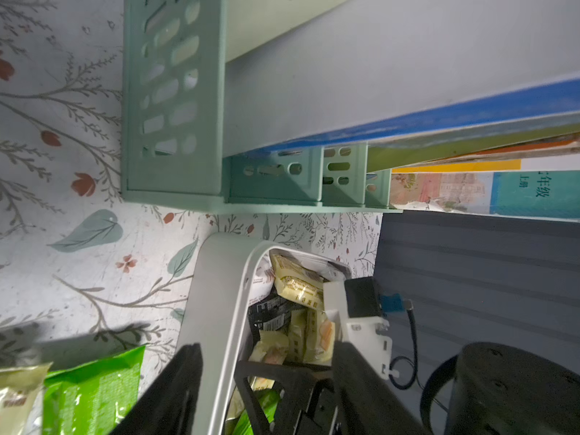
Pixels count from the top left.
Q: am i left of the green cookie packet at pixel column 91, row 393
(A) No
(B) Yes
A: A
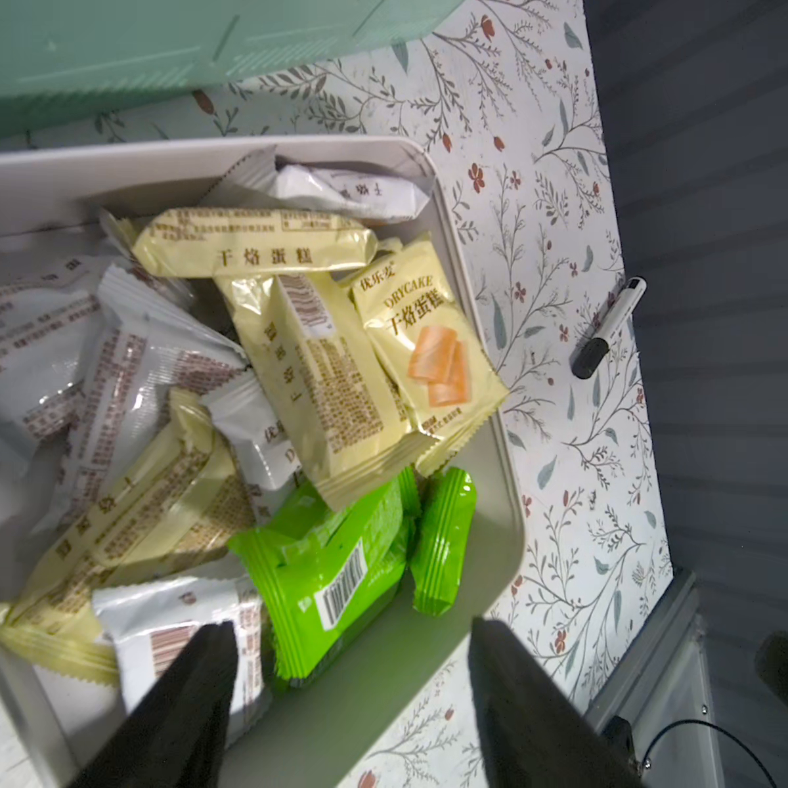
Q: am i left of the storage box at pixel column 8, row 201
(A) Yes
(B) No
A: B
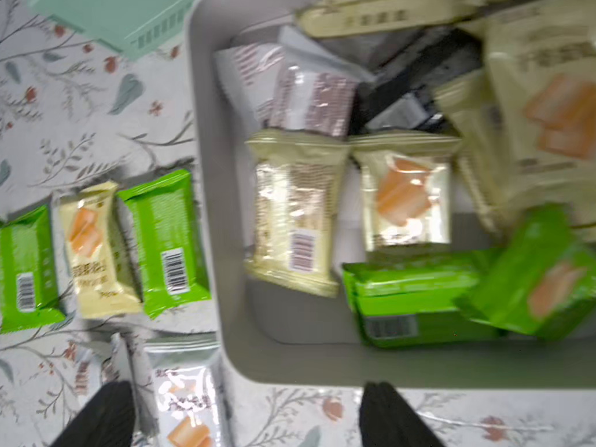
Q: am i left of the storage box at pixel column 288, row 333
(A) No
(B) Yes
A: B
